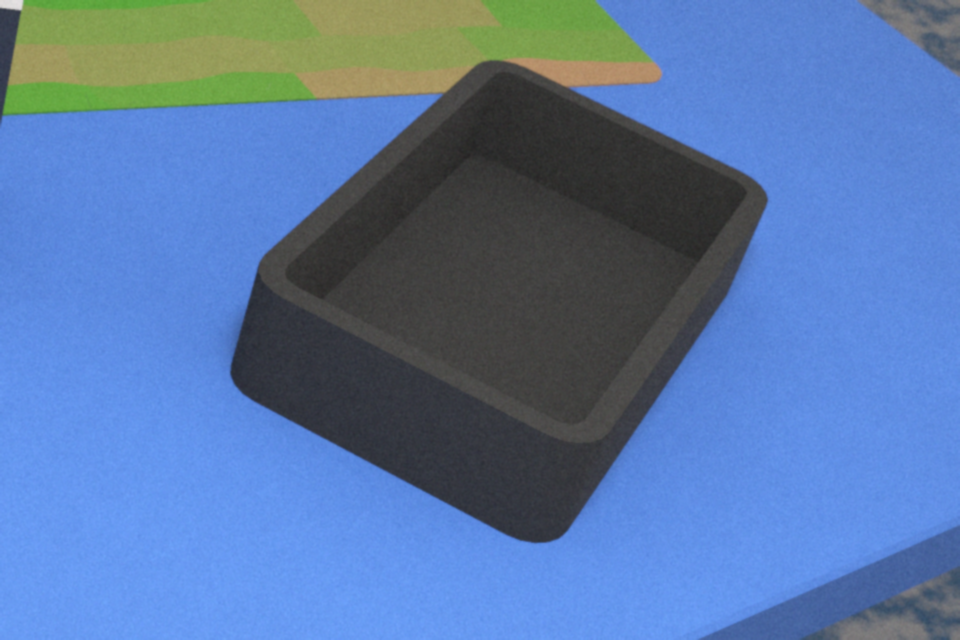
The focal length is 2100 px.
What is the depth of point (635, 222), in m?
0.74
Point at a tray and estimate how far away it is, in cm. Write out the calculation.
Position in the image: (502, 289)
Endpoints: (329, 197), (670, 377)
Size in the image = sqrt((670 - 329)^2 + (377 - 197)^2) = 386 px
True size ≈ 12.0 cm
Depth = focal length * true size / size in the image = 2100 * 12.0 / 386 = 65.3 cm
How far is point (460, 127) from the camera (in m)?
0.71
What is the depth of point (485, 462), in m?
0.59
